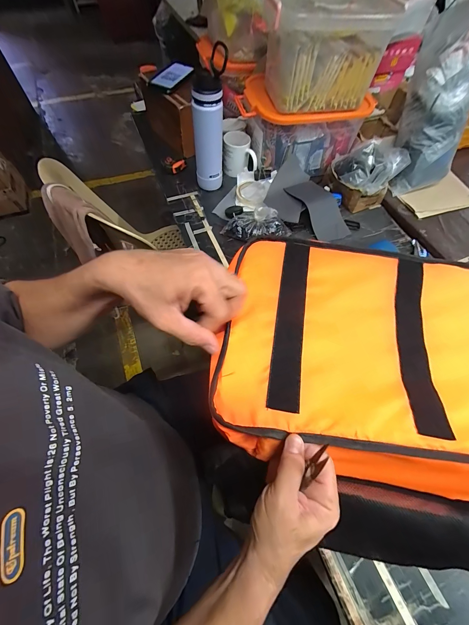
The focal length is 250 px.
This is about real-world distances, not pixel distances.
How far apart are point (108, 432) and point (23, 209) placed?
2.126m

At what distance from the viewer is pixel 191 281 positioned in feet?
0.793

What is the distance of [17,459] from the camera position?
0.179 meters

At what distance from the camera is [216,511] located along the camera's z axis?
0.520m

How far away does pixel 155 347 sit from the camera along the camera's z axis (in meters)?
1.330

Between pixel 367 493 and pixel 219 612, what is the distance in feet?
0.716

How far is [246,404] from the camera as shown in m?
0.291

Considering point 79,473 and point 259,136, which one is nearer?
point 79,473

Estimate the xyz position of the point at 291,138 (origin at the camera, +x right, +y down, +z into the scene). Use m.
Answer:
(0.155, -0.474, 0.695)

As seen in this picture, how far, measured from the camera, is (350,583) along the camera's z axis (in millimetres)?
373

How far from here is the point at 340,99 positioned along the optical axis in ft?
2.076

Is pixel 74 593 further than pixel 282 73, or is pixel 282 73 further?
pixel 282 73

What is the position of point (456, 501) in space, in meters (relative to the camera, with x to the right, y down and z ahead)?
(0.281, 0.239, 0.323)

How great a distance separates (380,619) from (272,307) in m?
0.462

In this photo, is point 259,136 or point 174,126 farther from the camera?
point 174,126

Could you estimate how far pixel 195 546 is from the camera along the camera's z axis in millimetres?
342

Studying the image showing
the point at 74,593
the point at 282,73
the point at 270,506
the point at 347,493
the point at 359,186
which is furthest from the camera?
the point at 359,186

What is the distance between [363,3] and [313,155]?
0.944 feet

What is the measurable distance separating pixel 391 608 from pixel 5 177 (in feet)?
8.335

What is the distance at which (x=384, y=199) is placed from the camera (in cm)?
76.9

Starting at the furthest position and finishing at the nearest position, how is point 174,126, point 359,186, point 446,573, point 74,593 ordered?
point 174,126 > point 359,186 > point 446,573 > point 74,593

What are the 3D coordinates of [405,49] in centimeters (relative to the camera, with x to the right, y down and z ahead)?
(55.8, -85.6, 83.1)

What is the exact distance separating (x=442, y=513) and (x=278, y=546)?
0.811 ft
